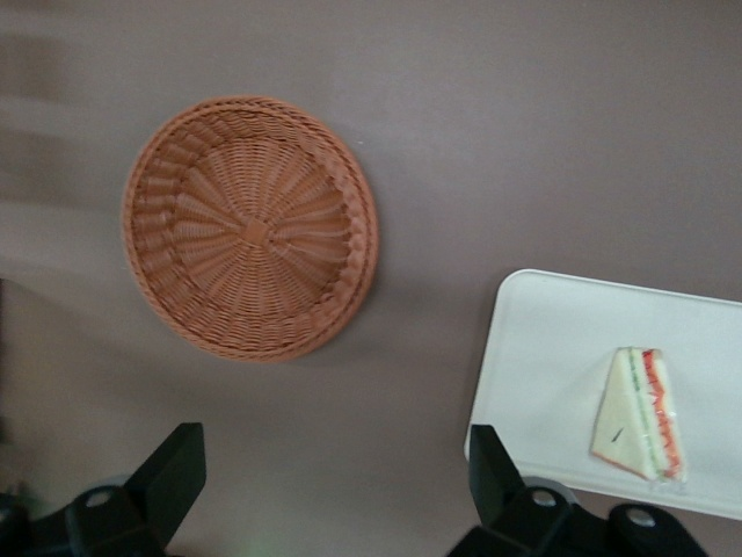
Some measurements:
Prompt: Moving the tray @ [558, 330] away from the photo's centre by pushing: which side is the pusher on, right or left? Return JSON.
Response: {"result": "left"}

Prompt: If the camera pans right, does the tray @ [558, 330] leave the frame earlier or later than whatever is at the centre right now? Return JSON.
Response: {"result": "later"}

